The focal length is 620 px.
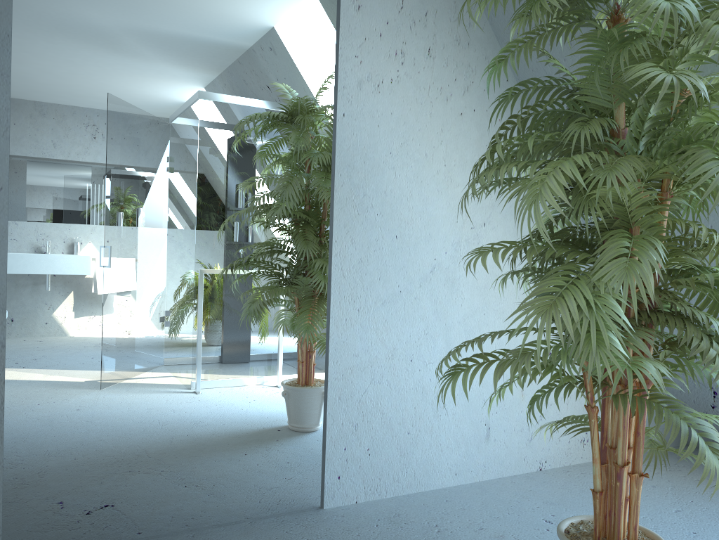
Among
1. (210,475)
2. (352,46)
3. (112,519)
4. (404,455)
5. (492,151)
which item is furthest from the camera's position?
(404,455)

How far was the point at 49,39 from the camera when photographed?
1947 millimetres

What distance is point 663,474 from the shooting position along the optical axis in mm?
2986

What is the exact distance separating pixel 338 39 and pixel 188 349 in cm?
130

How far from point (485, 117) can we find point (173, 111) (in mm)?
1344

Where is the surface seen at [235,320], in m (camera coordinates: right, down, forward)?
(-0.45, 0.18, 2.26)

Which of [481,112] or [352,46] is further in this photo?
[481,112]

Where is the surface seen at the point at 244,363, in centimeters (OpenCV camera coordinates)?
(-42, 34, 229)

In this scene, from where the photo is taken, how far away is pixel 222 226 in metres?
2.23

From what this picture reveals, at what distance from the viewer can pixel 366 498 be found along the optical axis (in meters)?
2.53

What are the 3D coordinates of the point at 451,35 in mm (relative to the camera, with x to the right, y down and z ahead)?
(388, -992, 2639)

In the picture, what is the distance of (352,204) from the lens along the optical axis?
245 cm

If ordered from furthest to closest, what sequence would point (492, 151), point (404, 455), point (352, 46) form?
point (404, 455) > point (352, 46) > point (492, 151)

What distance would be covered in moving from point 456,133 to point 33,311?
1761mm

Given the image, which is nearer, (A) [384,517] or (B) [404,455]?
(A) [384,517]

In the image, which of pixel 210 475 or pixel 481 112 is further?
pixel 481 112

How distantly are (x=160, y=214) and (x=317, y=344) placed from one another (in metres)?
0.76

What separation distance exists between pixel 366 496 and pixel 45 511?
118 centimetres

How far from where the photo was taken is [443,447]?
270cm

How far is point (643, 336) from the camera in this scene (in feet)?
4.77

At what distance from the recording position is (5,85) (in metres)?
1.88

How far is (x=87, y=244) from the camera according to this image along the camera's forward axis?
2021mm

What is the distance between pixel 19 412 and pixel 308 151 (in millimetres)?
1319
